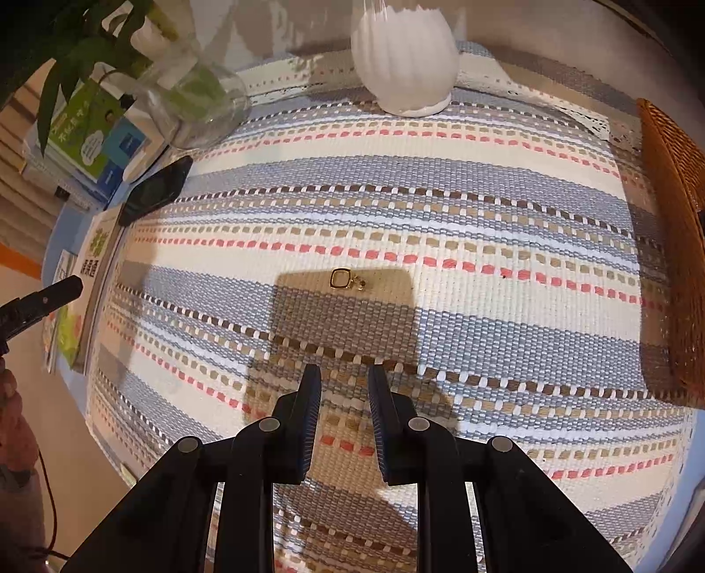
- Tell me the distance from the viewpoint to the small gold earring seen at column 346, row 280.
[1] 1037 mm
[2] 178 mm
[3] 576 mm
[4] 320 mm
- 2
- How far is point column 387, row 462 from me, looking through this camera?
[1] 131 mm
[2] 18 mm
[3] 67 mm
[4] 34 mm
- 3
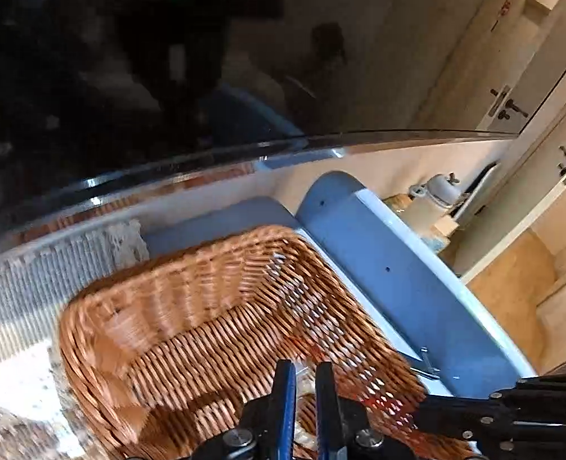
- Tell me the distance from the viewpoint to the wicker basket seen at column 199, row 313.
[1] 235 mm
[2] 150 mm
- 1
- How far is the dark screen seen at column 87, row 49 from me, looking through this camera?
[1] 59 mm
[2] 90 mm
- 1
